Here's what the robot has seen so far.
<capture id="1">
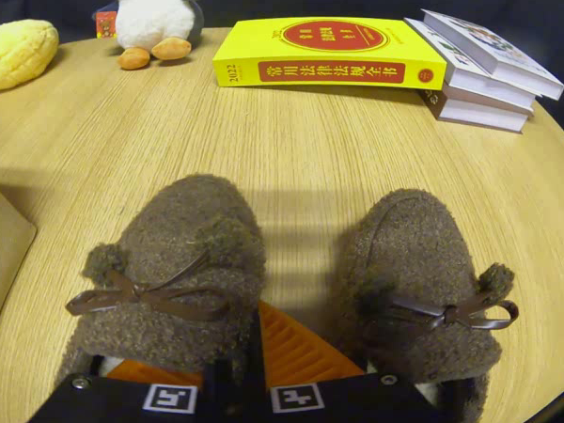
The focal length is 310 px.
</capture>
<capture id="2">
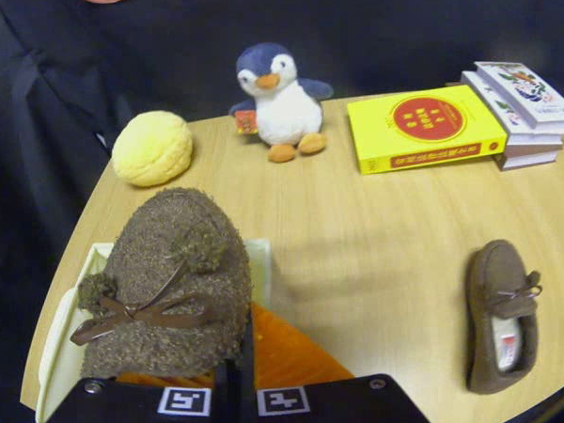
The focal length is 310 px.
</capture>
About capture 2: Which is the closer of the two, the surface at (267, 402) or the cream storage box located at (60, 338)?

the surface at (267, 402)

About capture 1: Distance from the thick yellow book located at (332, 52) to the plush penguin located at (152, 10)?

roughly 255 mm

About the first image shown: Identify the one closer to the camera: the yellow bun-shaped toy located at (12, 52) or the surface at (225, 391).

the surface at (225, 391)

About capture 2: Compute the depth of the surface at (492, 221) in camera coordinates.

roughly 397 mm

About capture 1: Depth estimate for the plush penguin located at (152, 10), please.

roughly 303 mm

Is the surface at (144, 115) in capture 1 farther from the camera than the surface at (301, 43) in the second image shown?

no

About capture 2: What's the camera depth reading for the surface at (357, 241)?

roughly 432 mm

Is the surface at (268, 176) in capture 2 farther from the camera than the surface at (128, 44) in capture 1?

yes

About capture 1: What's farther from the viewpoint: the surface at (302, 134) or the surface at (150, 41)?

the surface at (150, 41)

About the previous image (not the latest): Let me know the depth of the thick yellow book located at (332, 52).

roughly 290 mm

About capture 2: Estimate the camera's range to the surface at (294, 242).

roughly 450 mm

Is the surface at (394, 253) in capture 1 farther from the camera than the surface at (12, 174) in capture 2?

no

